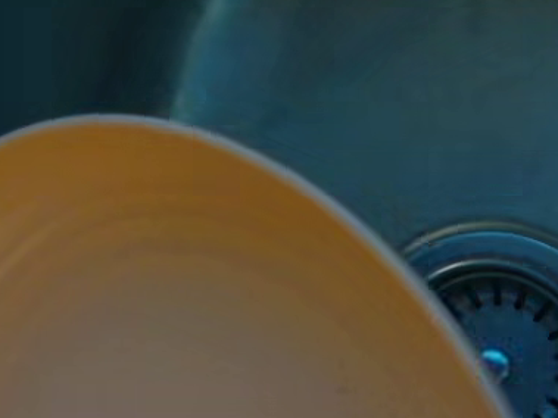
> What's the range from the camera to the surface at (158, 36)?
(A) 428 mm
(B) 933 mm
A
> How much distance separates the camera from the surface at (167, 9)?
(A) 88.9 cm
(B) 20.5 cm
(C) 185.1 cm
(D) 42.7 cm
D
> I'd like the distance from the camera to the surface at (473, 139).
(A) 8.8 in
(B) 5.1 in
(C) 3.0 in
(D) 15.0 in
D
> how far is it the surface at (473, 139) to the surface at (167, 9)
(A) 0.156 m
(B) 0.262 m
A
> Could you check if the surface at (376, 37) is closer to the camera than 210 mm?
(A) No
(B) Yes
A
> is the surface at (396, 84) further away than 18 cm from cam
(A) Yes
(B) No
A
